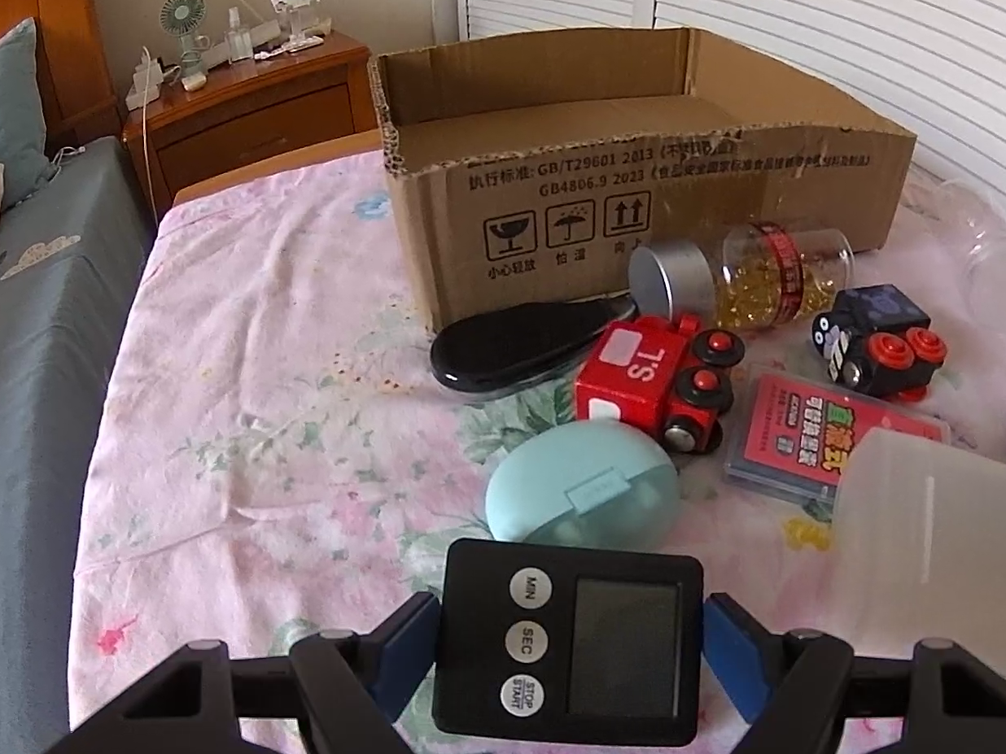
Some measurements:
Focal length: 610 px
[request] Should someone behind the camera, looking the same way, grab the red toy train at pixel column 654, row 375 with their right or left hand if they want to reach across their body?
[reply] Left.
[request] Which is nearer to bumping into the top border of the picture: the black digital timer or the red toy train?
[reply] The red toy train.
